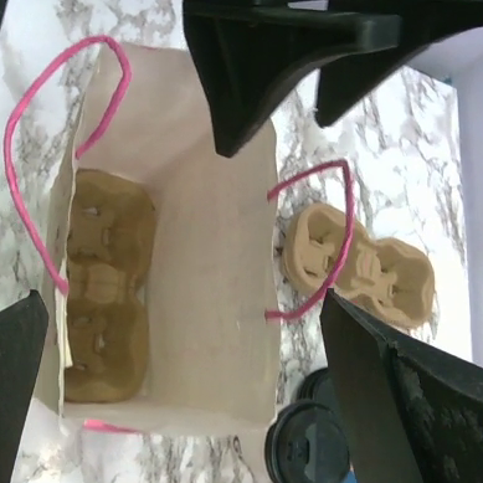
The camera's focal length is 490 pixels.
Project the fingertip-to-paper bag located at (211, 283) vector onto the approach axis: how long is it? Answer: 135 mm
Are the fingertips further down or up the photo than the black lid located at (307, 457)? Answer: up
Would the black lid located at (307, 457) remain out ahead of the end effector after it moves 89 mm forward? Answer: no
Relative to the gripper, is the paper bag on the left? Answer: no
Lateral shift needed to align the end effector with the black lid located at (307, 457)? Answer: right 102 mm
